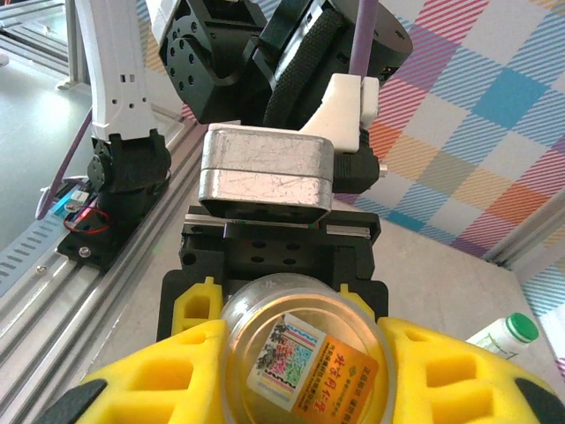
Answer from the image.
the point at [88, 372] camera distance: 35.9 cm.
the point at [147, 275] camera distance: 45.9 cm.
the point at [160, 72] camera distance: 68.9 cm.
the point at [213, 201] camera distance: 10.3 cm.
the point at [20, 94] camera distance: 62.3 cm.
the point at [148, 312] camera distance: 42.5 cm.
